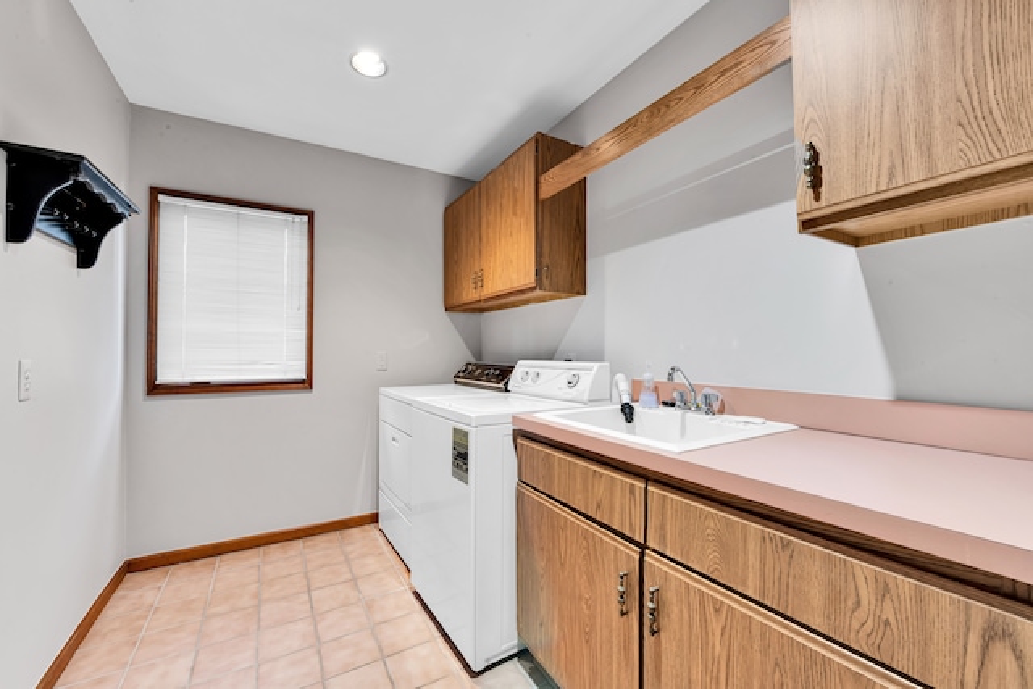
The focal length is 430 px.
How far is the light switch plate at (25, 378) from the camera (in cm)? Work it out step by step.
Edges: (24, 359), (24, 402)
True span ≈ 12.9 cm
Span in the image = 402 - 359 = 43 px
Depth = focal length × true span / span in the image = 430 × 12.9 / 43 = 129.0 cm
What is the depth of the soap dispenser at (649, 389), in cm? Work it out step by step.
Edges: (648, 366), (648, 408)
True span ≈ 16.3 cm
Span in the image = 408 - 366 = 42 px
Depth = focal length × true span / span in the image = 430 × 16.3 / 42 = 166.9 cm
